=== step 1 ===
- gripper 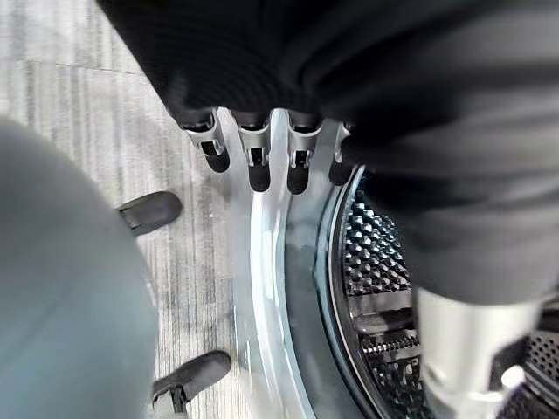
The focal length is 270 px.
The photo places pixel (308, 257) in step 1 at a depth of 30.3 cm.
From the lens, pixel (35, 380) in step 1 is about 13.1 cm away.
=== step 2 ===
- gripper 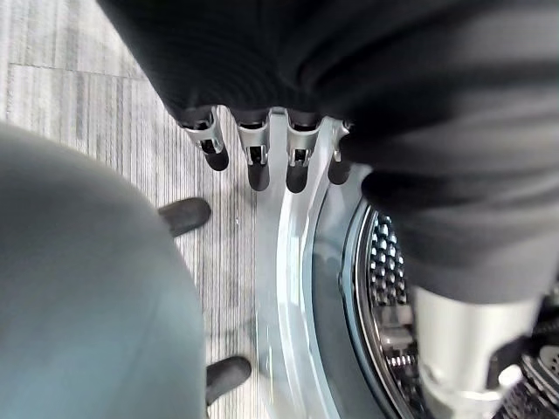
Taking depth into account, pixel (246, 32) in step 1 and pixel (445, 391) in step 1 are 13.7 cm apart.
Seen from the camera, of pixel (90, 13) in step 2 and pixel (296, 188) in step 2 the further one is pixel (90, 13) in step 2.
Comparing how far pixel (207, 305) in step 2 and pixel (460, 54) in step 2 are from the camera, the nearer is pixel (460, 54) in step 2.
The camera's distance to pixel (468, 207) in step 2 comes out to 6.1 cm.
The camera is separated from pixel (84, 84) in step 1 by 51.5 cm.
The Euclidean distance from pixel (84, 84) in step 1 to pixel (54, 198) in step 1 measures 47.7 cm.
